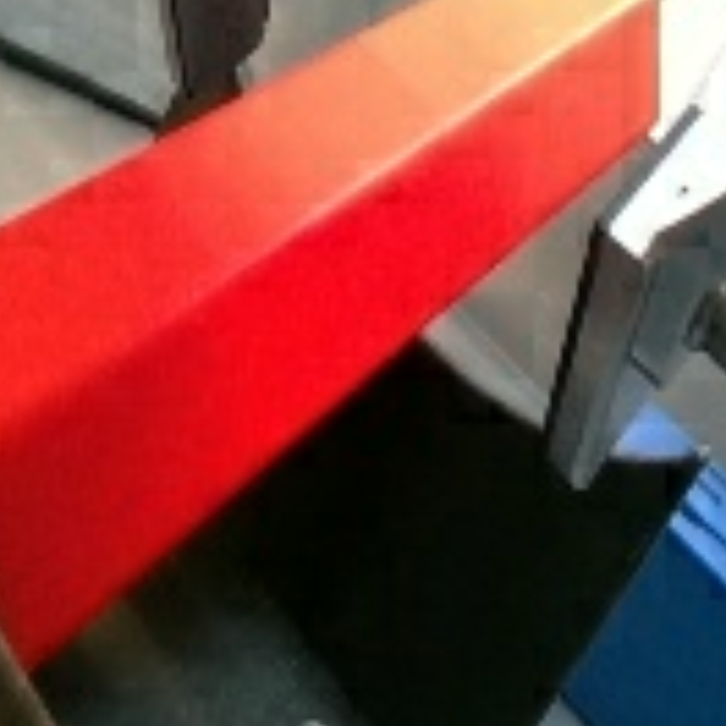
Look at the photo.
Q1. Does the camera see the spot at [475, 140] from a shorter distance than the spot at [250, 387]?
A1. No

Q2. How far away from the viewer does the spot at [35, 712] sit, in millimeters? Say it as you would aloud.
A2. Sixty-nine millimetres

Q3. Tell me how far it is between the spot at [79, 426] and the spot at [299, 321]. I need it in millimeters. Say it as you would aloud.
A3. Thirty-three millimetres

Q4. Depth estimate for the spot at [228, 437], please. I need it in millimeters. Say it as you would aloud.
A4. One hundred thirteen millimetres

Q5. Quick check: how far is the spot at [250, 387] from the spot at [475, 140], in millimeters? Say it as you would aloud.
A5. Fifty-one millimetres

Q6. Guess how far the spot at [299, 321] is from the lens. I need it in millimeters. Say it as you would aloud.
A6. One hundred eighteen millimetres

